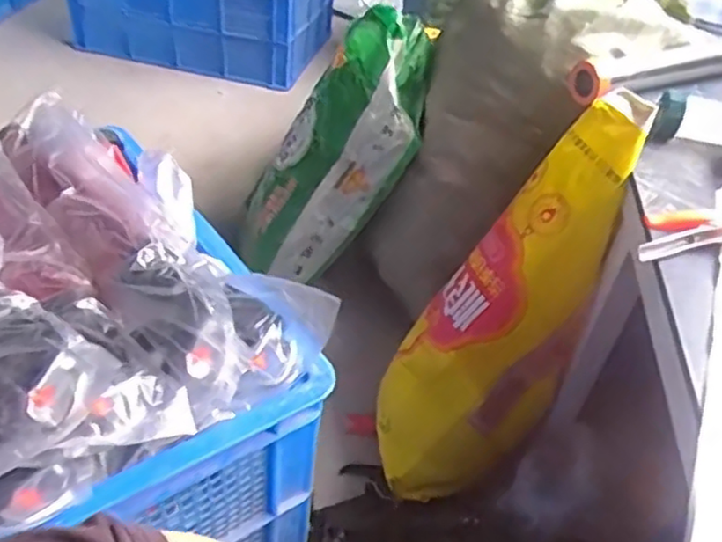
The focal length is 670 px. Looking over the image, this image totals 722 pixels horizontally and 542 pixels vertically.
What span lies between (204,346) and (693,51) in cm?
93.0

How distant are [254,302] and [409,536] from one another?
571mm

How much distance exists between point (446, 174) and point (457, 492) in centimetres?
55.1

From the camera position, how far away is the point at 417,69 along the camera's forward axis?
47.91 inches

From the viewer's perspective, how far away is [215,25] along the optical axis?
2048 millimetres

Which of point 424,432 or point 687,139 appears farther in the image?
point 424,432

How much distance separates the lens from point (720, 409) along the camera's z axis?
0.569 meters

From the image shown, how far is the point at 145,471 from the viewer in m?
0.553

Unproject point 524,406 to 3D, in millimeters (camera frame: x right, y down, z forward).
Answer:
(251, 209, 1030)

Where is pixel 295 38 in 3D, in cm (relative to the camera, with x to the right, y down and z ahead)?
(-20.7, -73.5, 211.8)

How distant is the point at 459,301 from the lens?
1018mm

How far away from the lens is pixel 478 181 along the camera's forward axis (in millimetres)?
1220

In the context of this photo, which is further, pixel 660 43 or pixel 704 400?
pixel 660 43

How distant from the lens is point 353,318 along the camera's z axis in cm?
144.1

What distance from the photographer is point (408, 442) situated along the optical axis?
106.9 cm

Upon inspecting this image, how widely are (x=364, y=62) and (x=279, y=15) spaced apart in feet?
3.236

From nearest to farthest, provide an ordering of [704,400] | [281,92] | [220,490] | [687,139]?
[704,400] → [220,490] → [687,139] → [281,92]

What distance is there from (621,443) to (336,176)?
2.185 feet

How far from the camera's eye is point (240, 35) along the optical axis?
2.101 meters

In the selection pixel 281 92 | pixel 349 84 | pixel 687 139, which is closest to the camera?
pixel 687 139

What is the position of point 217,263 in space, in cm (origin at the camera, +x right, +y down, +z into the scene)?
(-15.5, -0.8, 72.1)

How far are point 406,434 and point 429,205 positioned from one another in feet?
1.431

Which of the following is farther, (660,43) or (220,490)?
(660,43)
